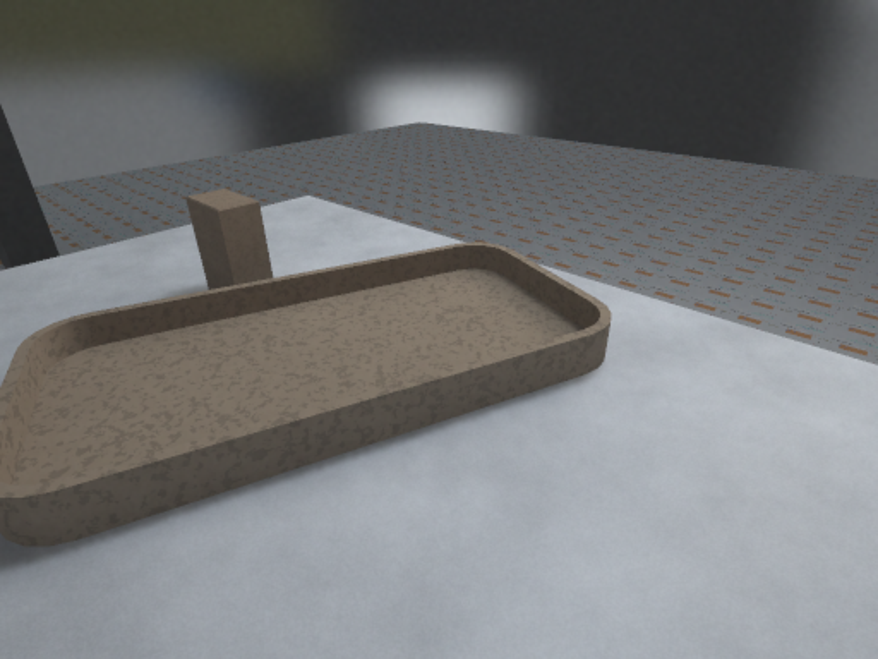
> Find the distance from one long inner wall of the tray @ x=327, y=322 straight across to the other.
12.1 centimetres
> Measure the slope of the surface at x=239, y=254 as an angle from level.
90 degrees
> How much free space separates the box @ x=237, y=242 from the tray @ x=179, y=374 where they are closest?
1.1 centimetres
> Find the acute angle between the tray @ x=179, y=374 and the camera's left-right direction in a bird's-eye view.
26 degrees
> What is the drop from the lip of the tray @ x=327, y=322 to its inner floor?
1.6 centimetres
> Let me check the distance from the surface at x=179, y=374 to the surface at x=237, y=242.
8.5 centimetres
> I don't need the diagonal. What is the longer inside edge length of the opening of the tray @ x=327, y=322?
24.5 centimetres
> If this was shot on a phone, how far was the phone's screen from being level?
61 degrees
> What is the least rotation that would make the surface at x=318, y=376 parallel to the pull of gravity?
90 degrees
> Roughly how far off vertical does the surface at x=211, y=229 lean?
0 degrees
